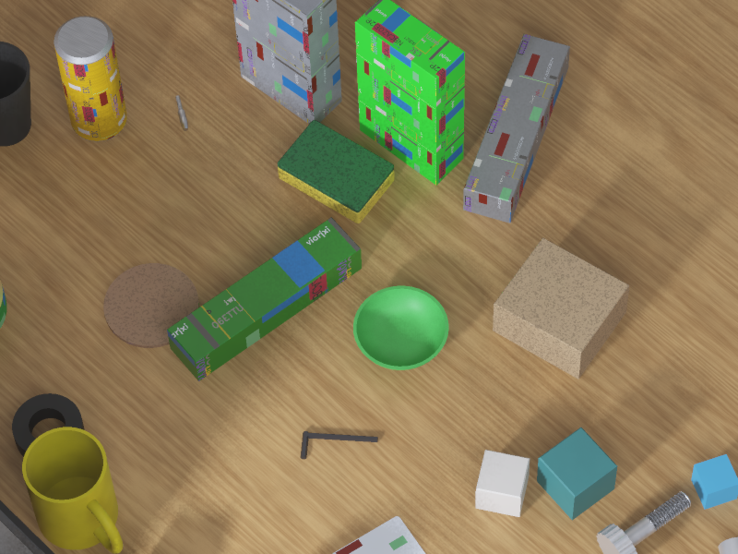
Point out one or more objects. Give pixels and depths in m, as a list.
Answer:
- plug (182, 114): 2.514 m
- block (577, 473): 2.273 m

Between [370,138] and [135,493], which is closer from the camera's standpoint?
[135,493]

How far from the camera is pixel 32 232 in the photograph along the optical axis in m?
2.461

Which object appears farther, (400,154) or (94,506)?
(400,154)

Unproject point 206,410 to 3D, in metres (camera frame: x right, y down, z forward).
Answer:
(-0.143, 0.117, 2.364)

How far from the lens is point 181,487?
2.327m

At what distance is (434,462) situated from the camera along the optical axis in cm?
233.4

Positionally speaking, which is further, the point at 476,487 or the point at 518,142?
the point at 518,142

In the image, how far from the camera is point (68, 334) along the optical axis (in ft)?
7.894

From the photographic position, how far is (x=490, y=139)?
8.056 feet

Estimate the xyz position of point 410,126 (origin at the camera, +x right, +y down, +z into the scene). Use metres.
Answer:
(0.038, -0.135, 2.428)

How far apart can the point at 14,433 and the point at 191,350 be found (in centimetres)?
17.0

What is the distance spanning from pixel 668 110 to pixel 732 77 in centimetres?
7.2

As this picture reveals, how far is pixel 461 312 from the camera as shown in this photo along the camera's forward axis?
2408 mm

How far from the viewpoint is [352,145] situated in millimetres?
2470

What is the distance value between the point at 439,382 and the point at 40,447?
0.361 meters

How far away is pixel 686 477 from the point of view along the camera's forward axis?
232.1 centimetres

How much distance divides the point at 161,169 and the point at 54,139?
4.22 inches
